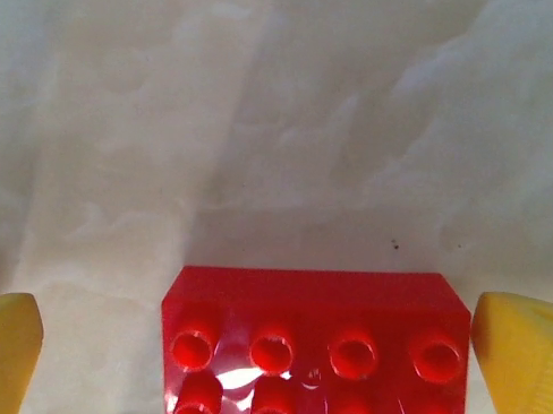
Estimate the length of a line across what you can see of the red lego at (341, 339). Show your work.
Real span ≈ 6.4 cm
Endpoints: (162, 339), (469, 339)
Span in pixels = 469 - 162 = 307 px
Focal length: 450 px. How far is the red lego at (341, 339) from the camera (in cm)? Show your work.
Distance from the camera = focal length · real span / span in pixels = 450 · 6.4 / 307 = 9.4 cm
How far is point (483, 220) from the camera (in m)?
0.103
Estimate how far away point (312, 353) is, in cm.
9.2
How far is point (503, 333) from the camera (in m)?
0.084
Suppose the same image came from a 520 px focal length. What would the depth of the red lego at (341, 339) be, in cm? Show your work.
Distance from the camera = focal length · real span / span in pixels = 520 · 6.4 / 307 = 10.8 cm
